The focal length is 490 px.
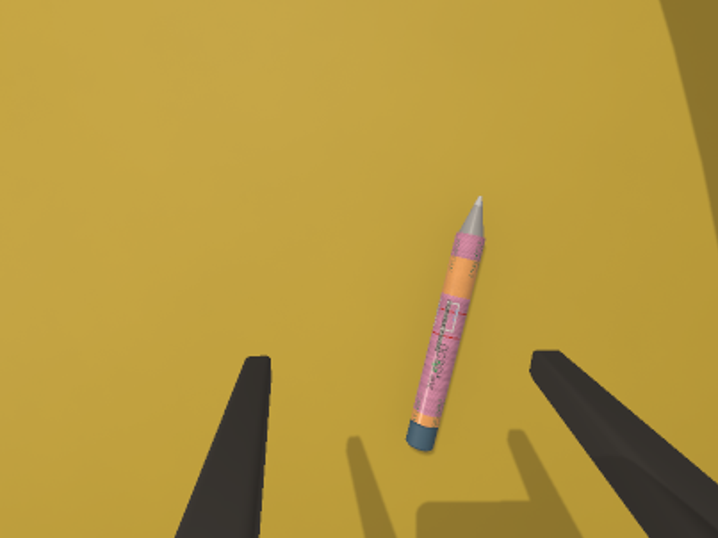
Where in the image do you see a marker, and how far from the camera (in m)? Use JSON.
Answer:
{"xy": [448, 330], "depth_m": 0.223}

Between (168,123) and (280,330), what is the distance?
0.378ft

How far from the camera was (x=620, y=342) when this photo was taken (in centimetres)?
23.6

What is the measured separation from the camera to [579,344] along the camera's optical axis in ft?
0.776

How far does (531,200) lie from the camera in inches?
9.14

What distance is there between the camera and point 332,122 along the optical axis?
229mm

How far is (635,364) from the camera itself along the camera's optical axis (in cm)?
23.7

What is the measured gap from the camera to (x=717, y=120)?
0.231m

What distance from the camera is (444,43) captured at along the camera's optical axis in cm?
22.8

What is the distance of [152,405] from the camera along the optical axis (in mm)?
237

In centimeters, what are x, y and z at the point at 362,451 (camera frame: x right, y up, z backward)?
(0.0, -8.8, -23.9)

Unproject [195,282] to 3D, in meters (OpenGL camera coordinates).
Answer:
(-0.082, -0.007, -0.233)
